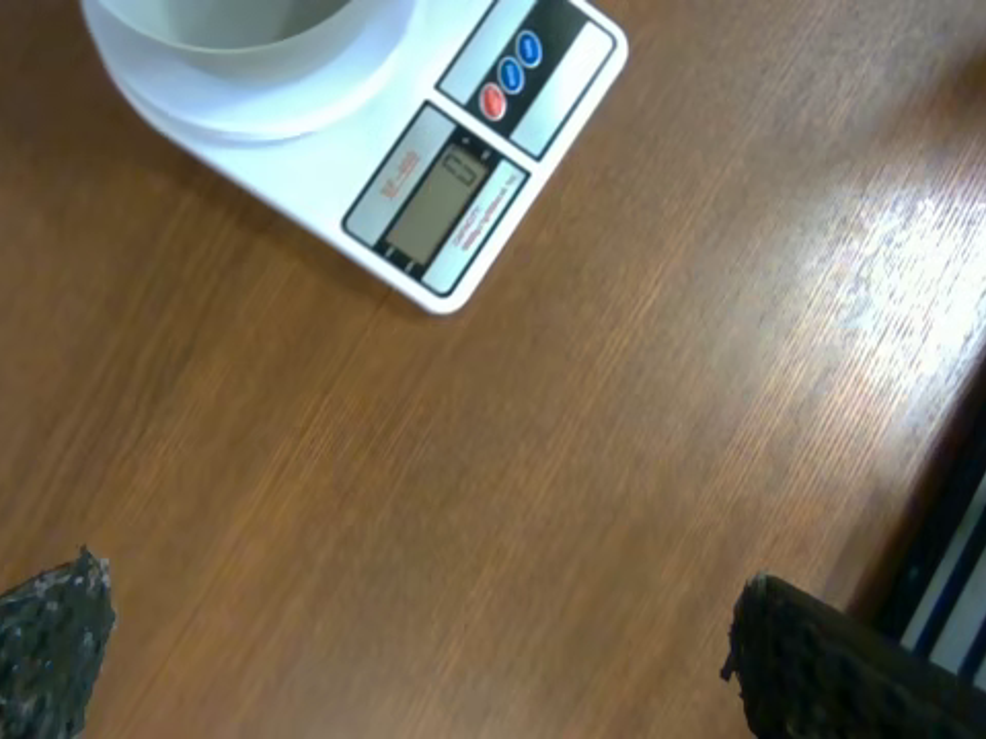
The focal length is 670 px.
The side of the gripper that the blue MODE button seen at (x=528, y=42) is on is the right.
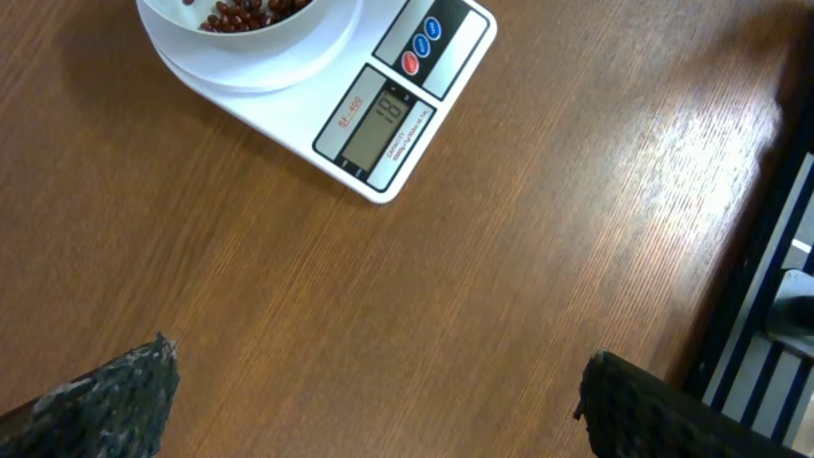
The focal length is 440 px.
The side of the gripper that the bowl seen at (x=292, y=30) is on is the left.
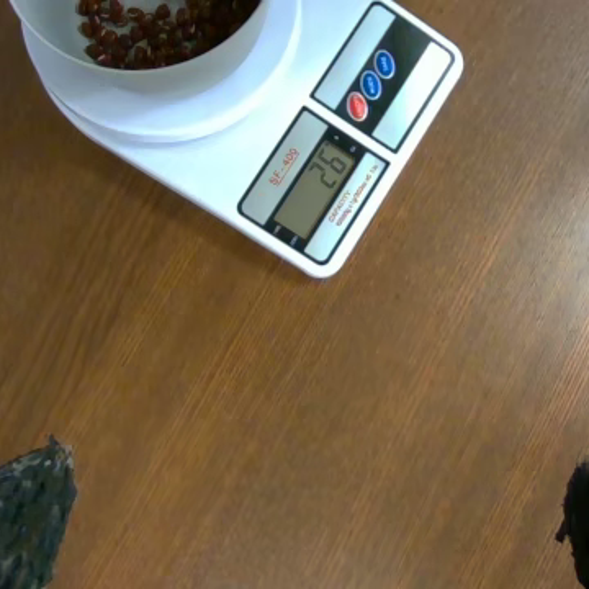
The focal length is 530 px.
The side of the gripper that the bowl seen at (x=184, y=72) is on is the left.
